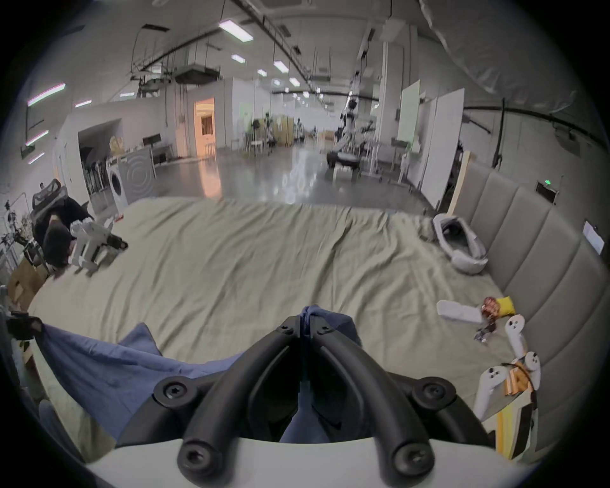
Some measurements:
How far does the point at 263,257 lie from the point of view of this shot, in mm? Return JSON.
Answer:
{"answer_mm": 484}
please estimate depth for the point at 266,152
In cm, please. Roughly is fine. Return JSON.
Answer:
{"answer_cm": 515}
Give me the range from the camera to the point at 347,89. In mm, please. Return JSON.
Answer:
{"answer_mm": 4735}
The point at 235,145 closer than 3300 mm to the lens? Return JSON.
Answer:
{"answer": false}
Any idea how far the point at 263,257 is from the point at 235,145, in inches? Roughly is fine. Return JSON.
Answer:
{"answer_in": 267}
